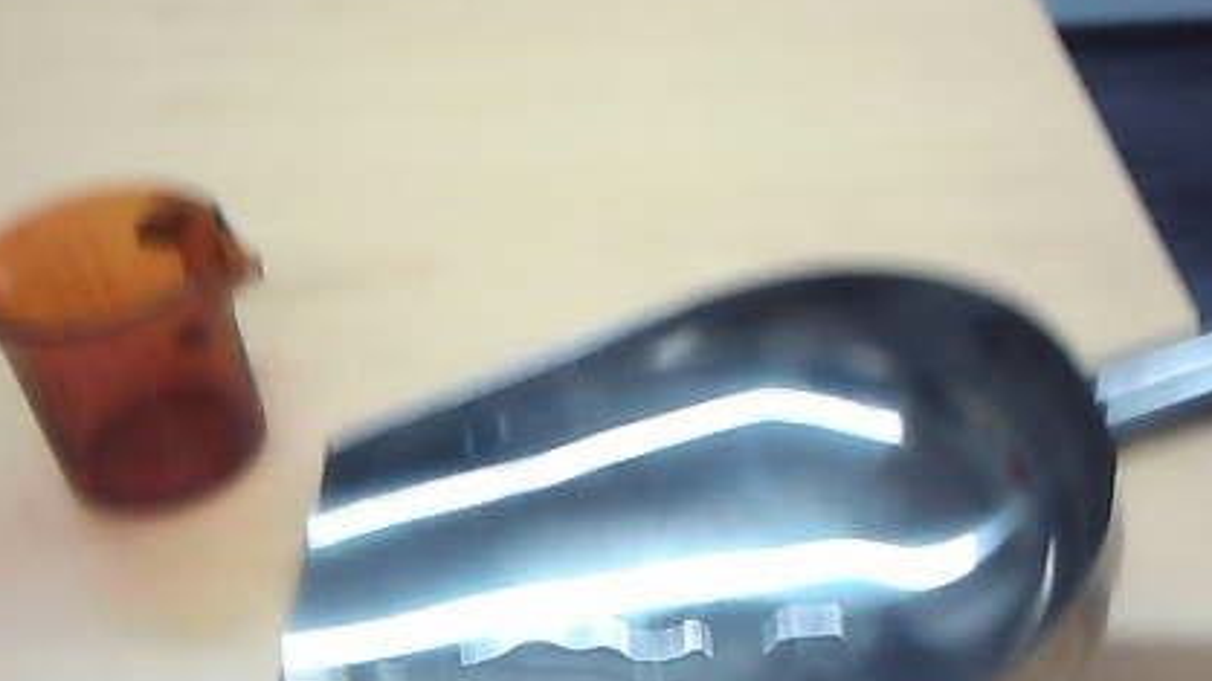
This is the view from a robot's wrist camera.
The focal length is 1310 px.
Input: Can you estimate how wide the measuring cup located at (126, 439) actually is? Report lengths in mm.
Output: about 58mm
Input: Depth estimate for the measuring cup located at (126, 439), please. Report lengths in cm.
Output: about 30.0cm
